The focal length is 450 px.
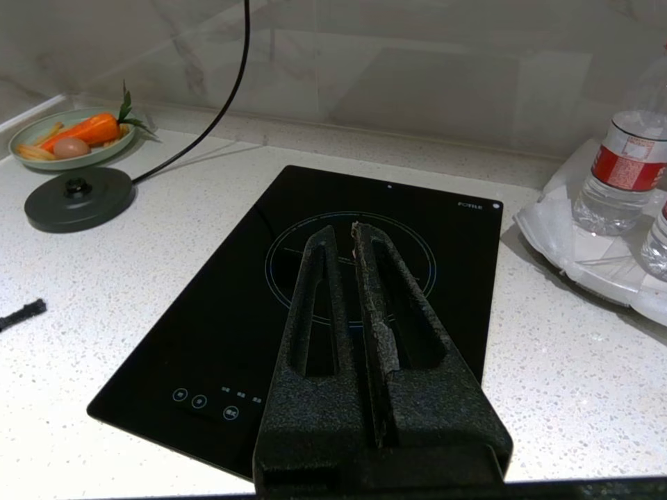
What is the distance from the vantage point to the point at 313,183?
0.633 m

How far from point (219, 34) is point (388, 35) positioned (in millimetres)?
254

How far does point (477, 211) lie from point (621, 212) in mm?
155

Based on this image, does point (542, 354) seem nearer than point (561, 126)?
Yes

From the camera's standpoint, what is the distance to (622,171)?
0.459 metres

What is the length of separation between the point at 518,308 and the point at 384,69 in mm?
358

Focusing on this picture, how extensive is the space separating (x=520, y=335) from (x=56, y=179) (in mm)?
635

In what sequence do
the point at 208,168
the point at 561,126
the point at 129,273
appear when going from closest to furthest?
the point at 129,273, the point at 561,126, the point at 208,168

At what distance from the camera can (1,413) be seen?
0.373 meters

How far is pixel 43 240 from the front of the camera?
1.805 feet

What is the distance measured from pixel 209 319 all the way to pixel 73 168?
40.0 cm

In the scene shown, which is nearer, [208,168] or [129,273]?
[129,273]

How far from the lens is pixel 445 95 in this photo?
603 millimetres

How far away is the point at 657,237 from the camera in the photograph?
0.445 metres

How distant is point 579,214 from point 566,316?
131mm

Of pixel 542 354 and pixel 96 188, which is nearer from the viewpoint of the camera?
pixel 542 354

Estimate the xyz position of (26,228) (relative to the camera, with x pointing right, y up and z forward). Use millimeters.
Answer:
(-405, 28, 570)

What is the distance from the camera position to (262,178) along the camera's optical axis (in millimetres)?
650

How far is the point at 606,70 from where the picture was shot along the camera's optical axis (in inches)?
20.61

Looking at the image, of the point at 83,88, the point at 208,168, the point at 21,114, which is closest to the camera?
the point at 208,168

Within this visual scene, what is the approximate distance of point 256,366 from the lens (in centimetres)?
40.5

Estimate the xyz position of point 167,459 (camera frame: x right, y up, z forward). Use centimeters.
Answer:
(-13.2, -16.6, 34.5)

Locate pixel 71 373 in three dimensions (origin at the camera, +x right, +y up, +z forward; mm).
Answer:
(-244, -116, 403)
